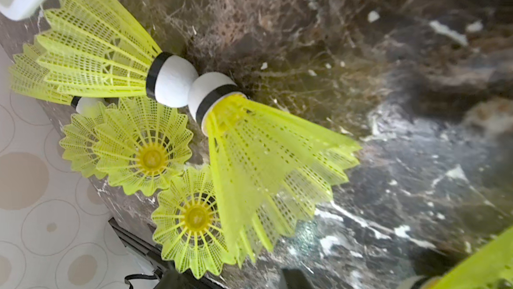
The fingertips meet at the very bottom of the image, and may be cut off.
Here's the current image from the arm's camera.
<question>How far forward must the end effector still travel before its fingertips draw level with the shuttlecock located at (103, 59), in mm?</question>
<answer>Approx. 88 mm.</answer>
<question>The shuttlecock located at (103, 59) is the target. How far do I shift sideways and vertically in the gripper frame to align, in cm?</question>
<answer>It's 7 cm to the left and 4 cm up.</answer>
